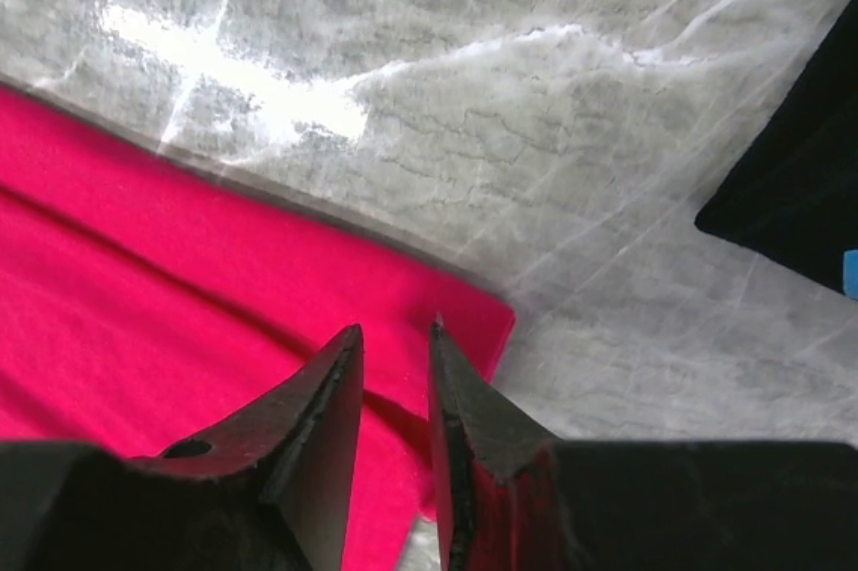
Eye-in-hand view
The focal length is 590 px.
### how far ahead of the gripper tips is the red cloth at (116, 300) along its axis
About 4.0 centimeters

### Q: lateral offset of the red cloth from the end effector's fingertips.
Left 9.8 centimeters

